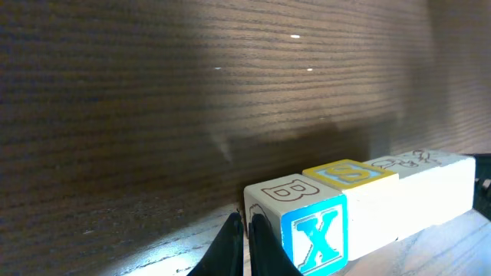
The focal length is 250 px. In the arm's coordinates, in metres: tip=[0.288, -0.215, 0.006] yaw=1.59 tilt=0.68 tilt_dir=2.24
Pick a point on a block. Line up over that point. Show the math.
Block: pixel (365, 182)
Going straight down, the gripper lands at: (225, 213)
Offset right in the picture ≈ 0.043 m
Offset up in the picture ≈ 0.016 m
Picture right, in the arm's axes = (cos(yaw), sin(yaw)) = (cos(1.59), sin(1.59)) = (-0.019, 1.000)
Picture up, in the arm's axes = (-sin(yaw), cos(yaw)) = (-1.000, -0.019)
Move = offset right × picture right + offset up × picture up = 0.043 × (-0.019, 1.000) + 0.016 × (-1.000, -0.019) = (-0.017, 0.043) m
Target = tip + move = (0.288, -0.215) + (-0.017, 0.043) = (0.271, -0.172) m
Distance to move = √((-0.017)² + 0.043²) = 0.046 m
Lined up to begin with (within 0.02 m)? 0.046 ≥ 0.02, so no
